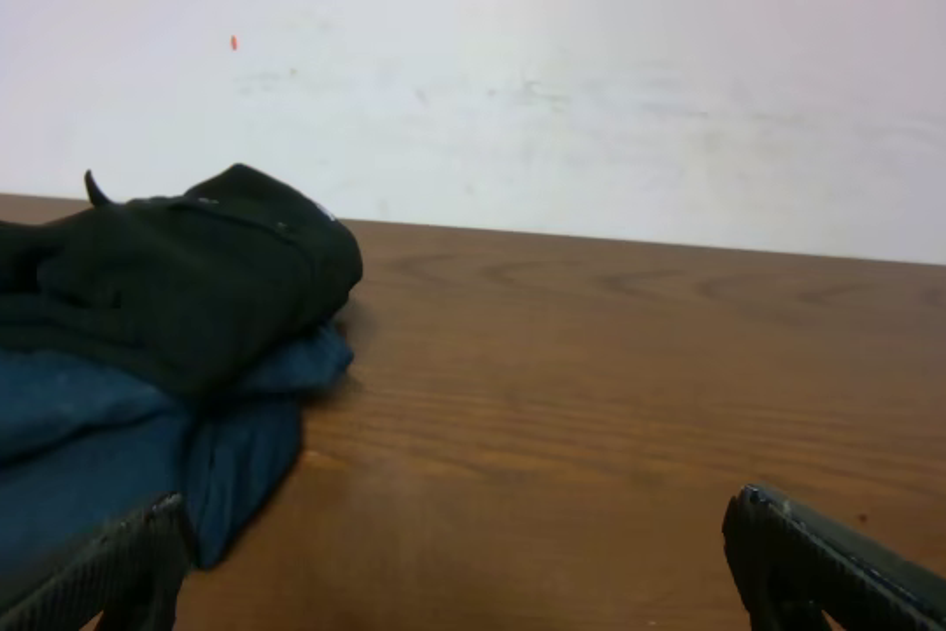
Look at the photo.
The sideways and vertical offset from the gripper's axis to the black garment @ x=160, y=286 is 13.6 cm left and 2.9 cm down.
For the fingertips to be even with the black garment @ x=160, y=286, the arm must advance 16.5 cm.
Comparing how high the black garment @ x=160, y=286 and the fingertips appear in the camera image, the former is higher.
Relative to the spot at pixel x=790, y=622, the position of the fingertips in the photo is higher.
